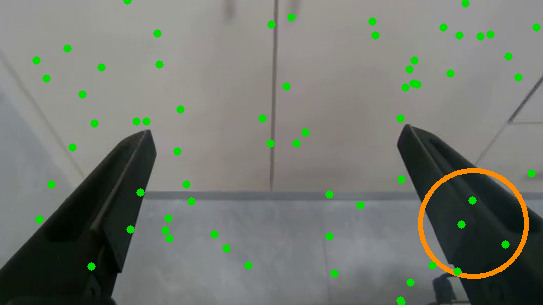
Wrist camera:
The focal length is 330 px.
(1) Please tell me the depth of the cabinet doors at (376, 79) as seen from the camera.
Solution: 0.496 metres.
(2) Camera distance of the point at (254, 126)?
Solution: 0.560 metres.
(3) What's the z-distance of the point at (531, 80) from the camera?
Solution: 0.511 metres.
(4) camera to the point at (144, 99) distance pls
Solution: 0.502 metres.
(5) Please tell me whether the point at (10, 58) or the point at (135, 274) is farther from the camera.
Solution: The point at (135, 274).
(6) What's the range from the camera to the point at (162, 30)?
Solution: 0.417 metres.
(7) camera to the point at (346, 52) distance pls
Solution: 0.457 metres.
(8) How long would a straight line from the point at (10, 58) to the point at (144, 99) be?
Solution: 0.186 metres.
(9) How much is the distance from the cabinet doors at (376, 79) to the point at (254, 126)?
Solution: 0.205 metres.
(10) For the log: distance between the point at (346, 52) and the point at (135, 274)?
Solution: 0.579 metres.
